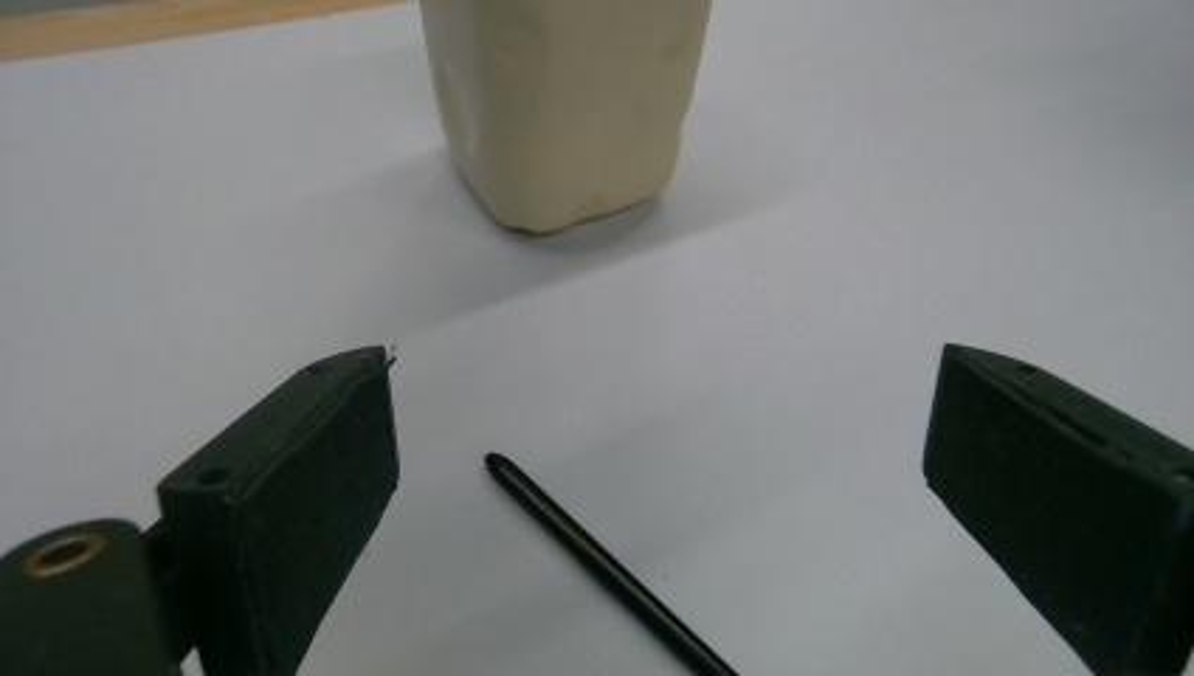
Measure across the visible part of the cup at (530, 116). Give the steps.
Actual size ~ 9.3 cm
Edge pixels: (440, 116), (685, 116)
Size in the image = 685 - 440 = 245 px
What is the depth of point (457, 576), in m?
0.16
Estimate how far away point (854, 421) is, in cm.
20.0
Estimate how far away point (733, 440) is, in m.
0.19
